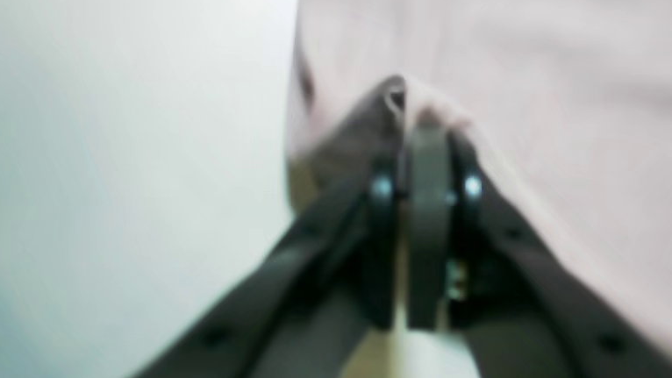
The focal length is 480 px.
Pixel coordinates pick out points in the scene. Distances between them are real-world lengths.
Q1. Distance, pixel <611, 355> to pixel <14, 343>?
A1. 0.187 metres

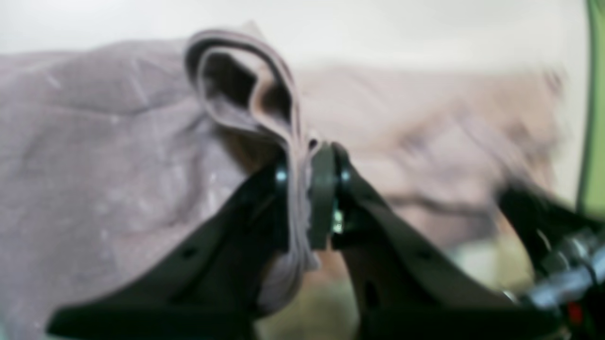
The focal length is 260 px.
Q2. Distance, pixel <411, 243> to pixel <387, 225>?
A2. 0.008 metres

